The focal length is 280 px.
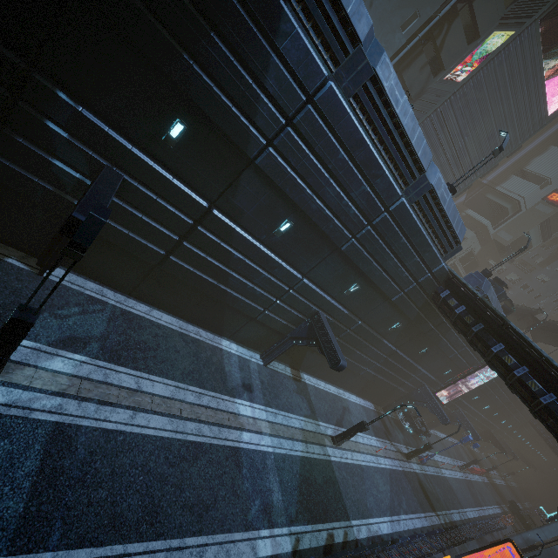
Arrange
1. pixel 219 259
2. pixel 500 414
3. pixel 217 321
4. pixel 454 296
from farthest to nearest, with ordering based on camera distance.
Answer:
pixel 500 414
pixel 454 296
pixel 217 321
pixel 219 259

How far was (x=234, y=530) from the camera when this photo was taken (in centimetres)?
969

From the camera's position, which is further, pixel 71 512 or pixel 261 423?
pixel 261 423

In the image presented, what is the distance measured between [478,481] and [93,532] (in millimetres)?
49632

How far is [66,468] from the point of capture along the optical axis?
7.45 meters

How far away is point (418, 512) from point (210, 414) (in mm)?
19105

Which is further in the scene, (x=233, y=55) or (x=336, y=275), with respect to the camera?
(x=336, y=275)

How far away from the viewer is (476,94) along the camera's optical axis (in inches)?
846

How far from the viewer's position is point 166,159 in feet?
31.7

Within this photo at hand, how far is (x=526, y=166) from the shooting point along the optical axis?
43.1 meters

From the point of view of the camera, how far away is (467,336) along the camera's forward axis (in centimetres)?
1541

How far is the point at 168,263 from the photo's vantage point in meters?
12.1

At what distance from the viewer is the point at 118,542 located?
727 cm

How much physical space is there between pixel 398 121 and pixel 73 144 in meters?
11.4

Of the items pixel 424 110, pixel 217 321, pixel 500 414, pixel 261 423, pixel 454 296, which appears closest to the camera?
pixel 261 423

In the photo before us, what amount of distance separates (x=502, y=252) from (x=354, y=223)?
46277 mm

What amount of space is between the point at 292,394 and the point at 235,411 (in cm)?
549

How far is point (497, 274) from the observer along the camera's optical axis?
188 feet

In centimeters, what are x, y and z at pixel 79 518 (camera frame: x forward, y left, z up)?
(702, 502, -602)

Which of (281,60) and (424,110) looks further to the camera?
(424,110)

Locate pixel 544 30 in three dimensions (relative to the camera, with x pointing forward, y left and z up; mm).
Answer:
(72375, -68869, 64346)

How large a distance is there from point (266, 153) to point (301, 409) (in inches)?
585

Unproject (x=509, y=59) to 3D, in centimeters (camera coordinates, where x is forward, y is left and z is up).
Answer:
(2042, -1688, 1605)
